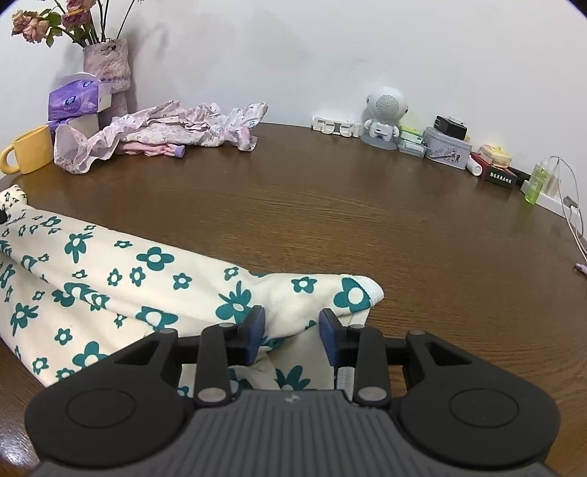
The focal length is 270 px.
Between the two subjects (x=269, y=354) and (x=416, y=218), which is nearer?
(x=269, y=354)

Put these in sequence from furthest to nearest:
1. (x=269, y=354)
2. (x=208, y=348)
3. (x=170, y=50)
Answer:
(x=170, y=50) → (x=269, y=354) → (x=208, y=348)

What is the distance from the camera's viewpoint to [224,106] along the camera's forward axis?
0.58 metres

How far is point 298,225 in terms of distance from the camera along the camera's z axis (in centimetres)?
26.7

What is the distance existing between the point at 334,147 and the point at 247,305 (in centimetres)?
39.7

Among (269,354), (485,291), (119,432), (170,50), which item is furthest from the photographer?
(170,50)

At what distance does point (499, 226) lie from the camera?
326mm

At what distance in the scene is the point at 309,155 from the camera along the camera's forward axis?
426mm

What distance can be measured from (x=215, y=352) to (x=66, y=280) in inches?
6.88

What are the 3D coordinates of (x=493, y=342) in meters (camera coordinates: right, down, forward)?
(0.163, 0.076, 0.171)

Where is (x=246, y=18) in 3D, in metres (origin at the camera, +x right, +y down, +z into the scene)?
(-0.106, -0.513, 0.443)

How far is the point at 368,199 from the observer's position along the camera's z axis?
32.8 centimetres

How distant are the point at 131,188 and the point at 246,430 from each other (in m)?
0.34

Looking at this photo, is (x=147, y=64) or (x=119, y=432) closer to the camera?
(x=119, y=432)

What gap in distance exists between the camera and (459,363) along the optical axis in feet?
0.22

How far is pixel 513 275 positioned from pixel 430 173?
0.27m

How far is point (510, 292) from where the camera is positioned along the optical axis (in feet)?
0.71

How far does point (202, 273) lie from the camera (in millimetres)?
186

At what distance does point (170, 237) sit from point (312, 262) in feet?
0.43

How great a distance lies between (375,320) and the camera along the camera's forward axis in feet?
0.61

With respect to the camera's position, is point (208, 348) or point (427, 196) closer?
point (208, 348)

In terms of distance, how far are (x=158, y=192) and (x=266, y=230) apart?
151mm

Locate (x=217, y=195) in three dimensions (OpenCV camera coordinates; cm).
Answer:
(-8.7, -6.1, 29.8)
